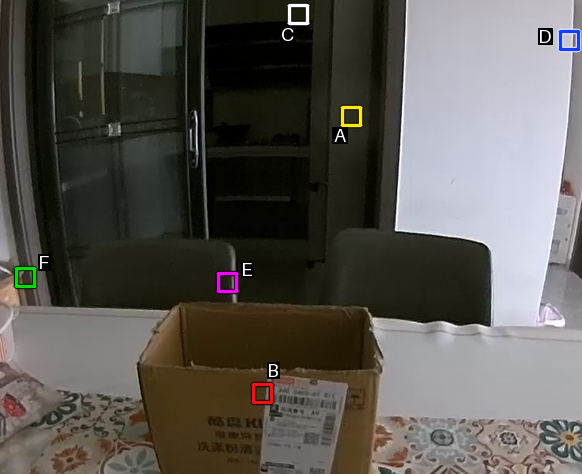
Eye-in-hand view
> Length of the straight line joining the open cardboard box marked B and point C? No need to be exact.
342 cm.
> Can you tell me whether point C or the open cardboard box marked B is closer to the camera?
The open cardboard box marked B.
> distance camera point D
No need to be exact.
140 cm.
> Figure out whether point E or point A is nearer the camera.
Point E.
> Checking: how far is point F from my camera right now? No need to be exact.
191 cm.
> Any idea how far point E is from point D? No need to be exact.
144 cm.
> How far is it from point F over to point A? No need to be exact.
153 cm.
